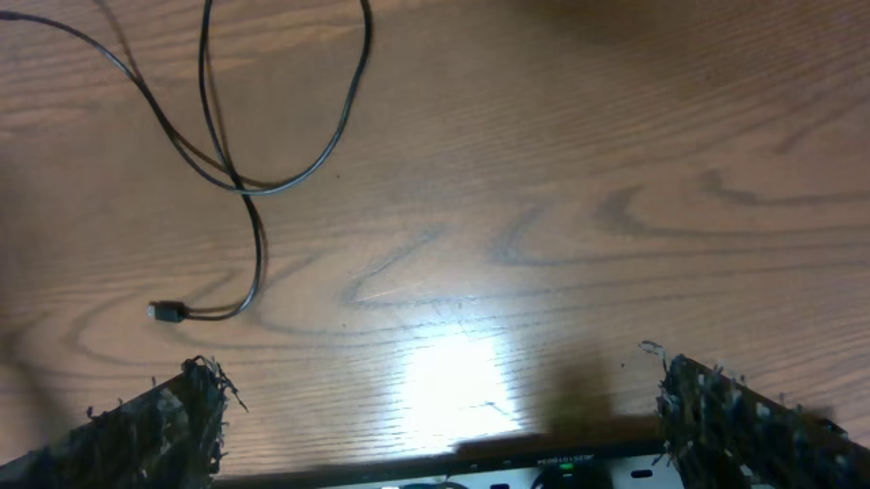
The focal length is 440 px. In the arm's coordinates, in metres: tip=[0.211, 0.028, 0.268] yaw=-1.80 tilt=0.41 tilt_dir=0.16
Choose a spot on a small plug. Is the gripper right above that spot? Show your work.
Small plug: at (167, 311)
Where the gripper would land: (486, 267)
Offset right in the image: about -0.301 m
Offset up in the image: about -0.051 m
Image right, in the arm's axes = (cos(yaw), sin(yaw)) = (cos(-1.80), sin(-1.80)) = (-0.227, -0.974)
Image up, in the arm's axes = (-sin(yaw), cos(yaw)) = (0.974, -0.227)
Move = offset right * image right + offset up * image up = -0.301 * (-0.227, -0.974) + (-0.051) * (0.974, -0.227) = (0.019, 0.305) m
Target = tip + move = (0.211, 0.028) + (0.019, 0.305) = (0.230, 0.333) m
Distance to move = sqrt(0.019^2 + 0.305^2) = 0.306 m
Lined up (within 0.02 m)? 0.306 >= 0.02, so no
